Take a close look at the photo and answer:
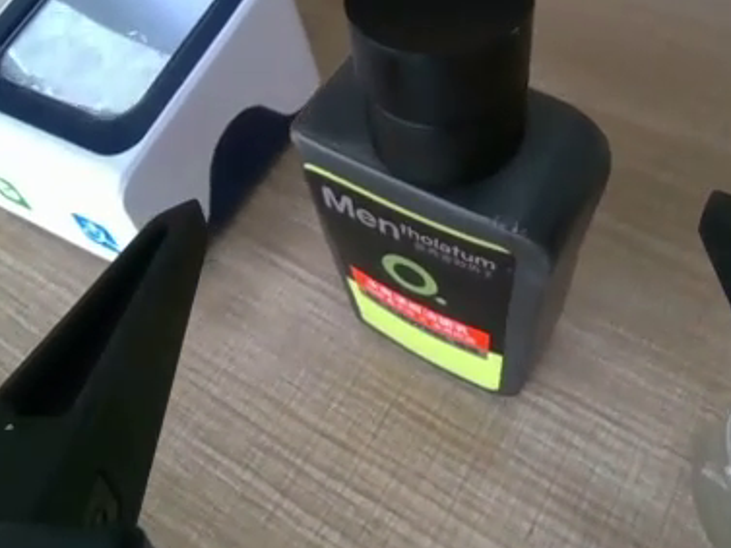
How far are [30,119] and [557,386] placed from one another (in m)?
0.193

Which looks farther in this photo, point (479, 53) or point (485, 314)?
point (485, 314)

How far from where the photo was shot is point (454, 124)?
0.110 m

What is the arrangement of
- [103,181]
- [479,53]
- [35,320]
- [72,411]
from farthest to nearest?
[35,320] → [103,181] → [479,53] → [72,411]

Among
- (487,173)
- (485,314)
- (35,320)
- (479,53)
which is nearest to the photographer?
(479,53)

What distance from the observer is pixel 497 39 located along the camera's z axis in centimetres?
9.8

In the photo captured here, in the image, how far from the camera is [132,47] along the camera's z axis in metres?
0.218

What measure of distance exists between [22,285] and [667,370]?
0.238 meters

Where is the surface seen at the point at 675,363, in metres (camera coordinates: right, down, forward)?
(0.103, 0.029, 0.203)

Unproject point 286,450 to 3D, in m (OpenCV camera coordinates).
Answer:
(-0.025, 0.057, 0.209)

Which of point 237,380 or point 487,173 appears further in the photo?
point 237,380

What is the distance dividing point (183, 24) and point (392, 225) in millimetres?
130

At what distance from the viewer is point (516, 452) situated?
0.648ft

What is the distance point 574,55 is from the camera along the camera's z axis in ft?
0.897

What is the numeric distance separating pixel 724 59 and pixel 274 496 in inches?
10.01

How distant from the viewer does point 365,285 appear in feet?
0.596

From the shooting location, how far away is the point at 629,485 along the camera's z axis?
18.8 cm

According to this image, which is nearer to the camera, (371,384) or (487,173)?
(487,173)

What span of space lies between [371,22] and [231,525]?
0.529 ft

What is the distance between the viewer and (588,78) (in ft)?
0.874

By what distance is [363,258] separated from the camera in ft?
0.535

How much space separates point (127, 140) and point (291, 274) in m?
0.075

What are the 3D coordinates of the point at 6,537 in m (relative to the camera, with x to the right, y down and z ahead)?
(-0.035, 0.026, 0.064)
